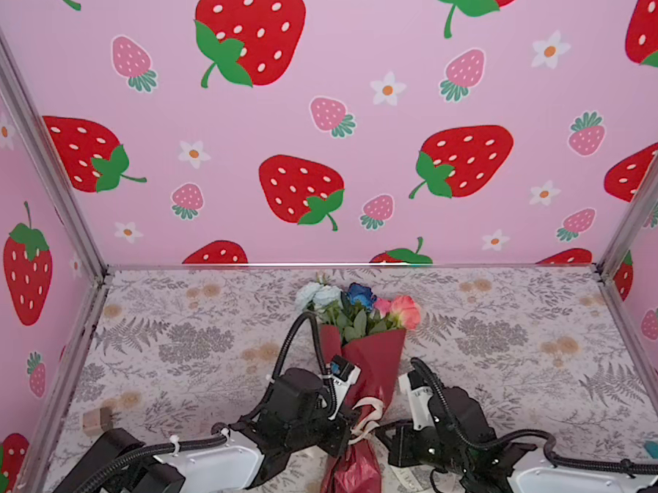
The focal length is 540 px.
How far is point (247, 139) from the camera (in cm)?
103.7
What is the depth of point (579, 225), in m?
1.199
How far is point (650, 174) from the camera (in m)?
1.086
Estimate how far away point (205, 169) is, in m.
1.083
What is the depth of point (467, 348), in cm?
110.1
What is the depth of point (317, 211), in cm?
116.3
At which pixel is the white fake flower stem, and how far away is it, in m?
(320, 296), 1.105 m
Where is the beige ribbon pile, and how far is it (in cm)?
(369, 426), 90.4 cm
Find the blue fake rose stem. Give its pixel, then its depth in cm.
(358, 293), 110.1 cm
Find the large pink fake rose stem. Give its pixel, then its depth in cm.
(410, 310), 110.7 cm
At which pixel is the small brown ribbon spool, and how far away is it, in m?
(95, 422), 0.962 m
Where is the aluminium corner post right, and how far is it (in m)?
(612, 258), 1.242 m
